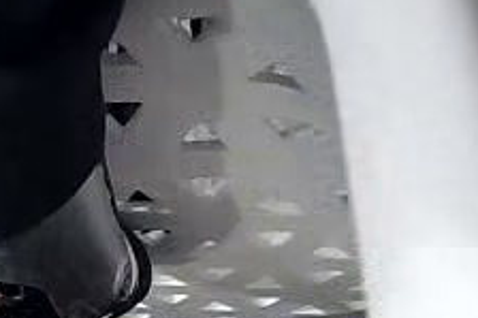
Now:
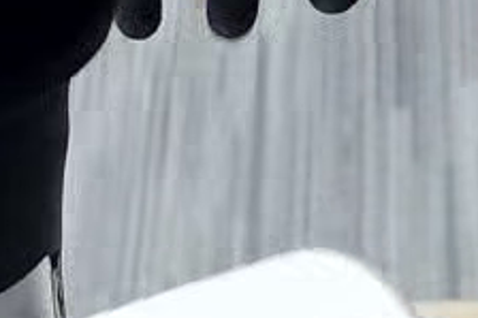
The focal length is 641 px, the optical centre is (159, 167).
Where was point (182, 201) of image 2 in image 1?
hidden
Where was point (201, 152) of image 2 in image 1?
hidden
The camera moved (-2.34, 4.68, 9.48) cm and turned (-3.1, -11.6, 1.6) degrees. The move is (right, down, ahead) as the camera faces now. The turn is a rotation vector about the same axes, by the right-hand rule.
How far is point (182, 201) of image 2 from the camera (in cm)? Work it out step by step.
In image 1: hidden, so can't triangulate
Depth ≈ 129.5 cm
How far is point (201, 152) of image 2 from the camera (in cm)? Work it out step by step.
In image 1: hidden, so can't triangulate
Depth ≈ 126.8 cm
